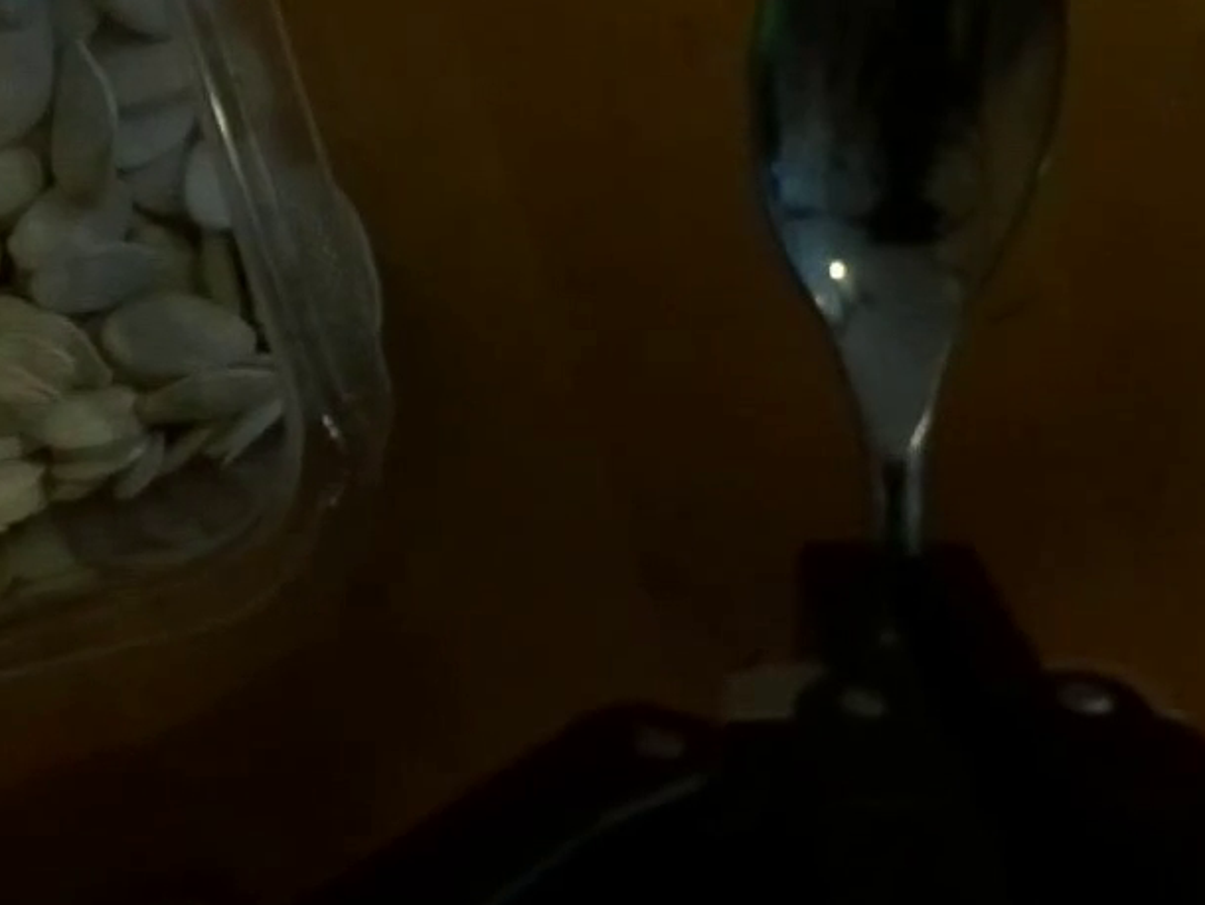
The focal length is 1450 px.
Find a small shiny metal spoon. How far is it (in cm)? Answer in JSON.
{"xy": [913, 2], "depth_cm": 15.8}
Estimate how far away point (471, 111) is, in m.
0.23
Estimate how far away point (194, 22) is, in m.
0.21
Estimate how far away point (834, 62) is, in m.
0.16
